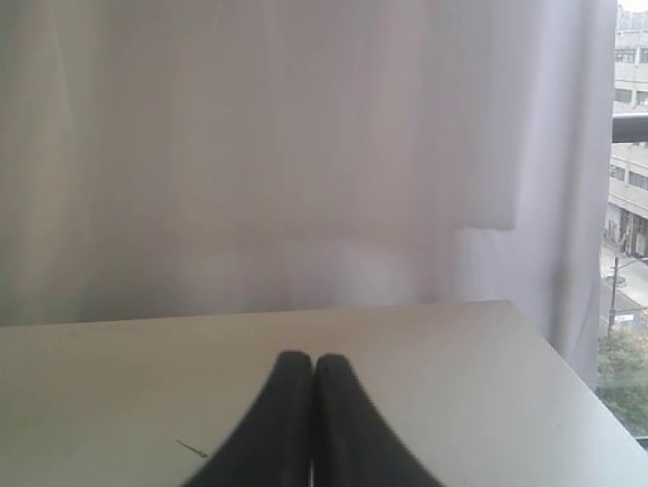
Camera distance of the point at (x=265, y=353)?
Approx. 0.638 m
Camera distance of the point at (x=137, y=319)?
Approx. 0.764 m
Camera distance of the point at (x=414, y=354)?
Approx. 0.622 m
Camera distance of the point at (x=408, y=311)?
Approx. 0.722 m
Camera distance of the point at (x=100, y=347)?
Approx. 0.670 m
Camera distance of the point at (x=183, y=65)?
Approx. 0.671 m
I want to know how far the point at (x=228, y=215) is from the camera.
Approx. 0.726 m
